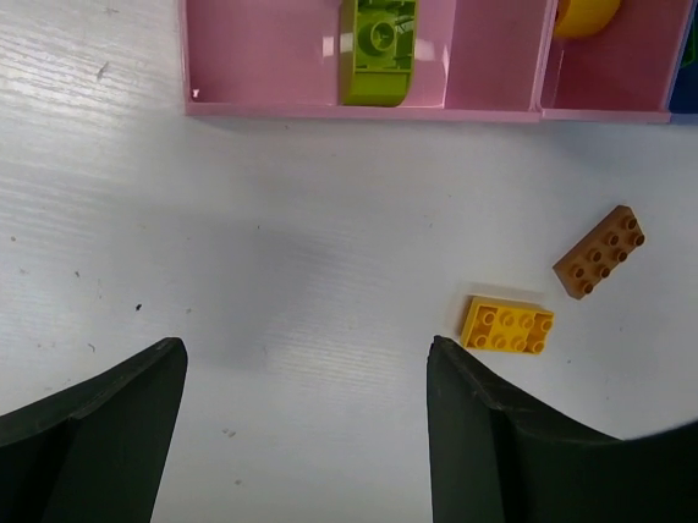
[request] I'm aiming for the pink bin located at (x=259, y=55): left or right from here?
[reply] left
[request] By how much should the gripper move forward to bring its tips level with the pink bin located at (x=259, y=55)? [centimetres] Digits only.
[reply] 15.6
